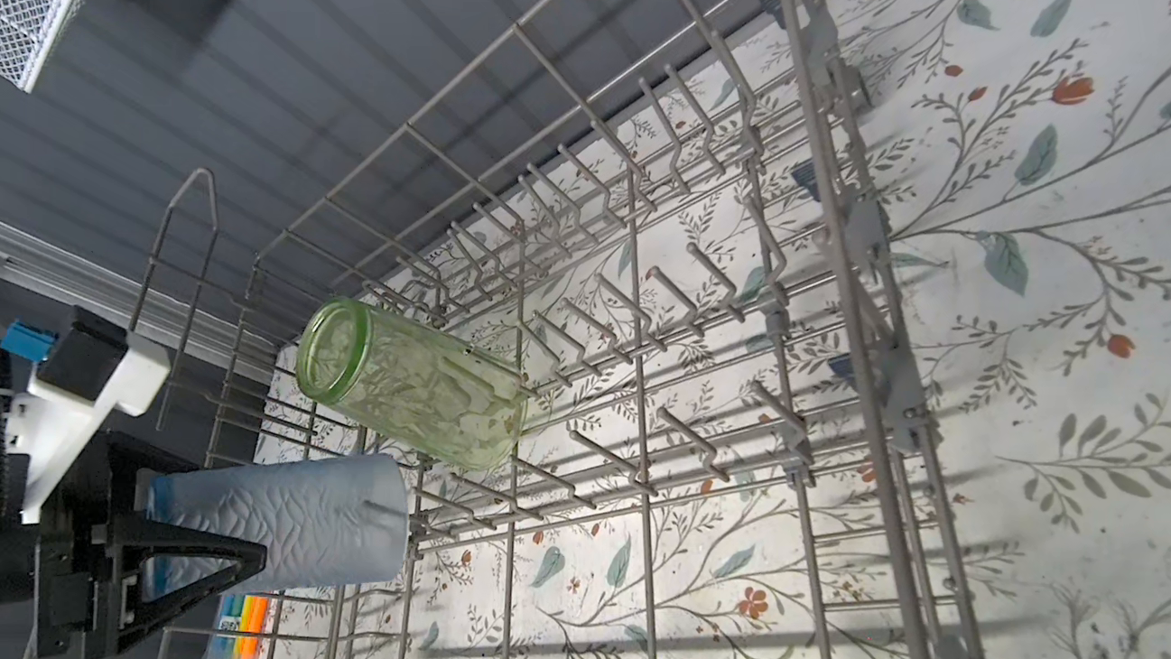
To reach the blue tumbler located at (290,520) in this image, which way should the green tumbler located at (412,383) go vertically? down
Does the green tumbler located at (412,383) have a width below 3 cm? no
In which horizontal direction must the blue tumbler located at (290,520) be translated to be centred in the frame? right
